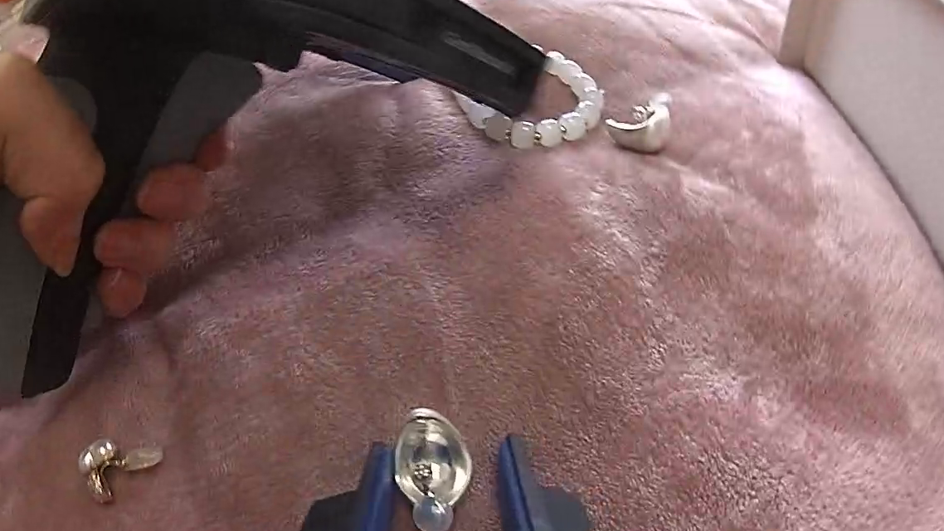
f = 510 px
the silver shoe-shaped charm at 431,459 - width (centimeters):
1.9
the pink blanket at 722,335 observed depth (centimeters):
12.9
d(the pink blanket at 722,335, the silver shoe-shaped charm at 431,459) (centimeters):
8.7
